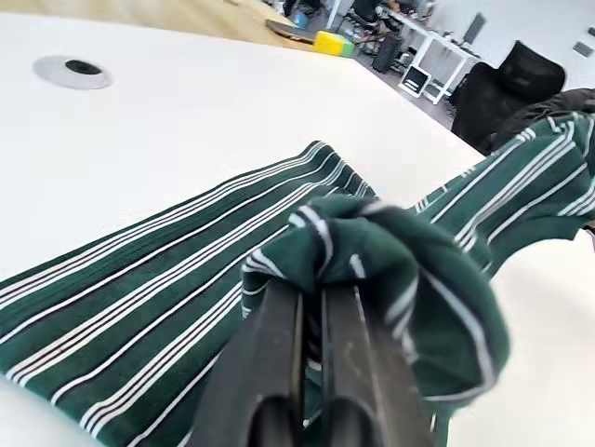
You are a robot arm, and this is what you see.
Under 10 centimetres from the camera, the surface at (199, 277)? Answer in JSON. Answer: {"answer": false}
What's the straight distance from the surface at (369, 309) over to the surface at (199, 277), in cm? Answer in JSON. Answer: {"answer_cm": 14.2}
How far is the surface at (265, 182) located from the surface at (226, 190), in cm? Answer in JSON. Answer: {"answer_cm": 4.5}
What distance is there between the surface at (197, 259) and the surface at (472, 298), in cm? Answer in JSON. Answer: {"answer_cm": 16.4}
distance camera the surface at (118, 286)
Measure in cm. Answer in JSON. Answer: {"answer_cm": 16.1}
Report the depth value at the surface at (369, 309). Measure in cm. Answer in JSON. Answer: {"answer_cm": 7.0}
